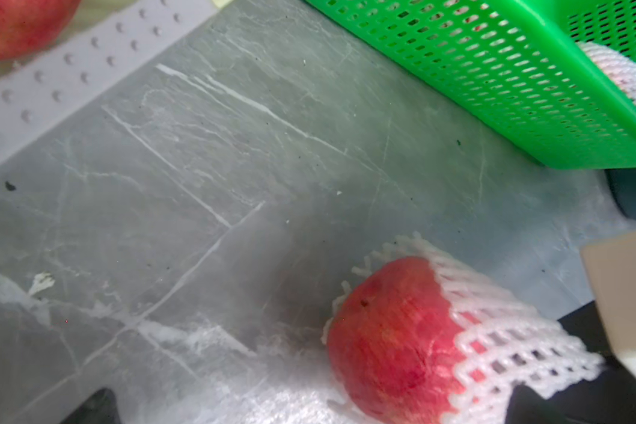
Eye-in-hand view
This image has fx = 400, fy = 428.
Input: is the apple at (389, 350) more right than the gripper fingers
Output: yes
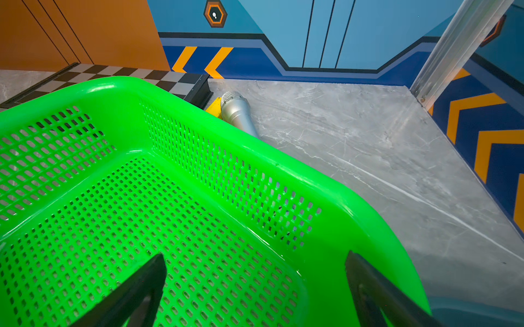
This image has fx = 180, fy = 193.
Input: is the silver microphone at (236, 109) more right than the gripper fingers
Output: no
